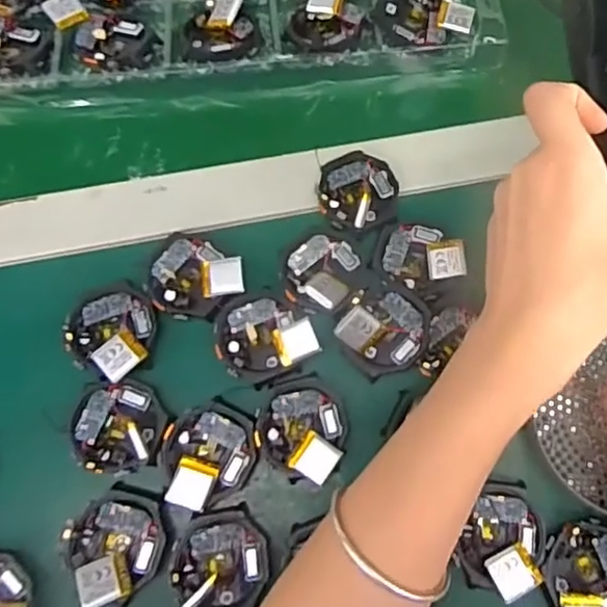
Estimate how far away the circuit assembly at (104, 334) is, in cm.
35.8
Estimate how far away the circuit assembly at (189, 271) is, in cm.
37.0
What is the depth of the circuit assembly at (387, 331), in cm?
36.0
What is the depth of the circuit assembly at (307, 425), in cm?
34.6
